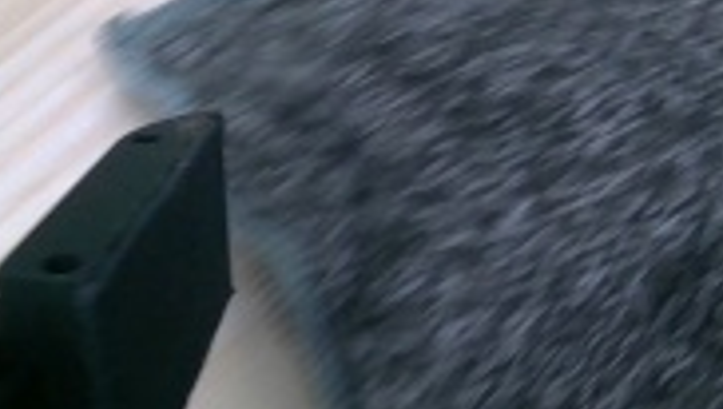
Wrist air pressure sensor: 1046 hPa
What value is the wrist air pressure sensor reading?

1046 hPa

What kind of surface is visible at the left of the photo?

It is a pale, light-coloured surface with faint stripes, possibly wood.

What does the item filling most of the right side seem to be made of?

It seems to be made of a soft, fuzzy fabric.

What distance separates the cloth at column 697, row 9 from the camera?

15.9 centimeters

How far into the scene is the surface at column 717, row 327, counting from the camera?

12.6 centimeters

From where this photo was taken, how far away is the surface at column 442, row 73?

14.9 centimeters

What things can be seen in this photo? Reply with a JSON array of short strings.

["dark gripper part with two holes", "grey fuzzy mat or cloth", "pale striped surface"]

